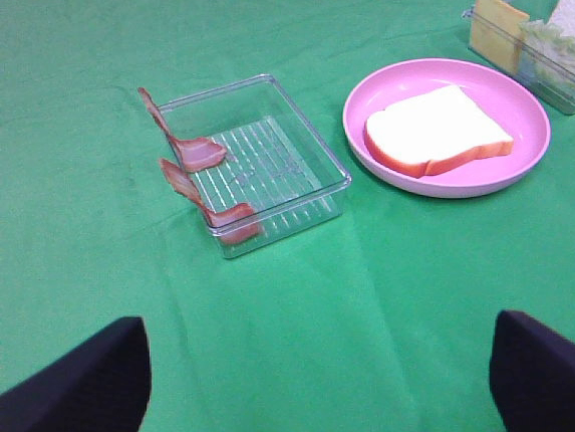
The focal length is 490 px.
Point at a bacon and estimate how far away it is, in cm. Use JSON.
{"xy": [177, 177], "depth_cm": 39.6}
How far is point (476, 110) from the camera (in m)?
0.528
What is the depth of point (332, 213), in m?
0.465
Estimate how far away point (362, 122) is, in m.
0.547
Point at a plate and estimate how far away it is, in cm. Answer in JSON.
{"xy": [505, 99], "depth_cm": 55.5}
